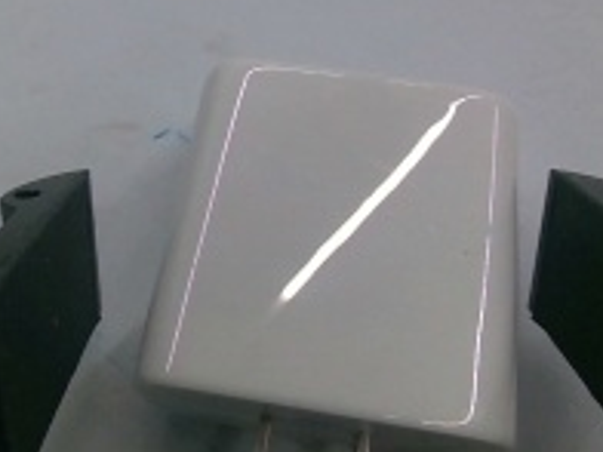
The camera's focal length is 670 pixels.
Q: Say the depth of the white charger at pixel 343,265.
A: 0.086 m.
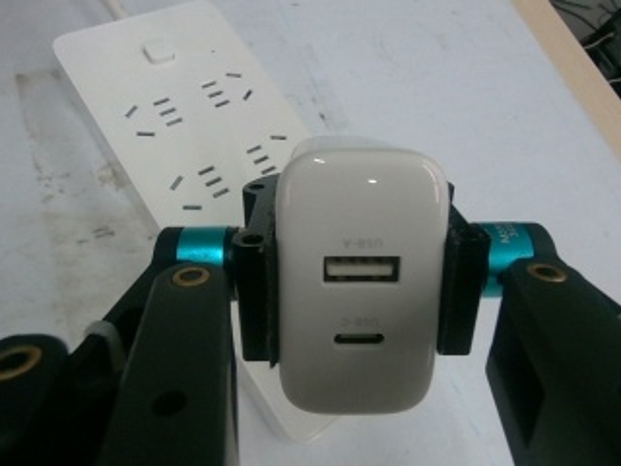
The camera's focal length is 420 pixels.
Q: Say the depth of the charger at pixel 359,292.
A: 0.081 m.
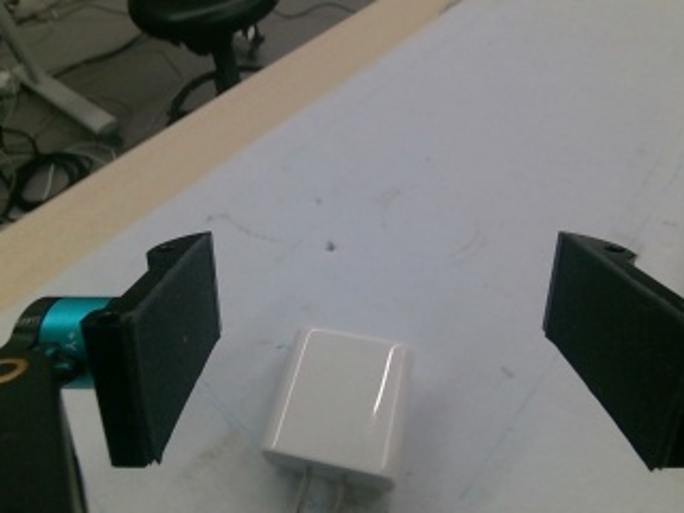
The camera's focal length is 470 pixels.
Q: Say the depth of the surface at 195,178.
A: 0.281 m.
